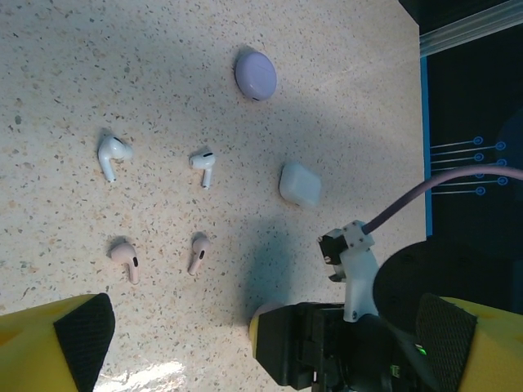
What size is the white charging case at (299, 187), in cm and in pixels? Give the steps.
Real size ≈ 4.3 cm
Edges: (297, 204), (303, 166)
Size in pixels = √((303 - 297)² + (204 - 166)²) = 38 px
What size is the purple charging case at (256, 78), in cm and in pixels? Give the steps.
Real size ≈ 4.8 cm
Edges: (256, 51), (256, 100)
Size in pixels = 100 - 51 = 49 px
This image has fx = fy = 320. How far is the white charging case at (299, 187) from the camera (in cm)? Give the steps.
Depth = focal length · real size / size in pixels = 320 · 4.3 / 38 = 36.2 cm
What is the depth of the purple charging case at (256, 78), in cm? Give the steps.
Depth = focal length · real size / size in pixels = 320 · 4.8 / 49 = 31.3 cm
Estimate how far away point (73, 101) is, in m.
0.219
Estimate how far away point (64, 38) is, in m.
0.216
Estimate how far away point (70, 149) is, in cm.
21.6
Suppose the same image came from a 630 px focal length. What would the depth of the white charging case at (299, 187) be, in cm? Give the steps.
Depth = focal length · real size / size in pixels = 630 · 4.3 / 38 = 71.3 cm
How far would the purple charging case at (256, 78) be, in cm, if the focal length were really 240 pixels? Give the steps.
Depth = focal length · real size / size in pixels = 240 · 4.8 / 49 = 23.5 cm
